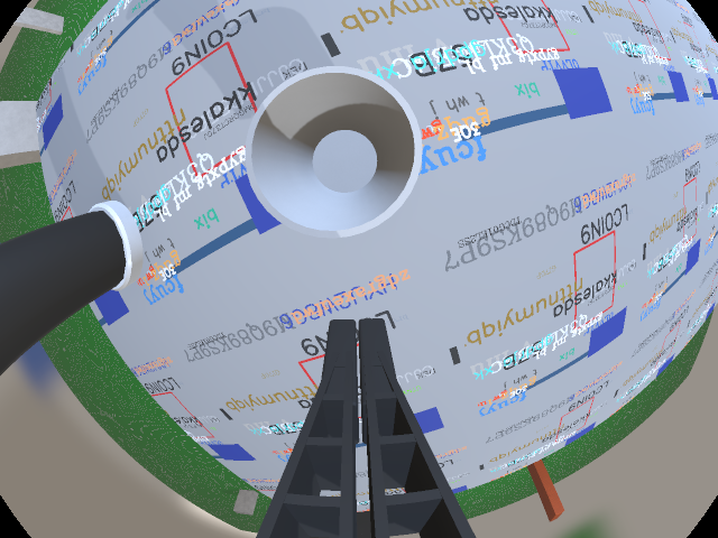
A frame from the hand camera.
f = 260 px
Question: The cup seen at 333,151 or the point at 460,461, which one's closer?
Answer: cup seen at 333,151

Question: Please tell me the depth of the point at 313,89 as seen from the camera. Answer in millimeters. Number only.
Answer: 92

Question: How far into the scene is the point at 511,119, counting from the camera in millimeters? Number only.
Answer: 151

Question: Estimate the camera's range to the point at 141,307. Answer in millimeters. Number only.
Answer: 213

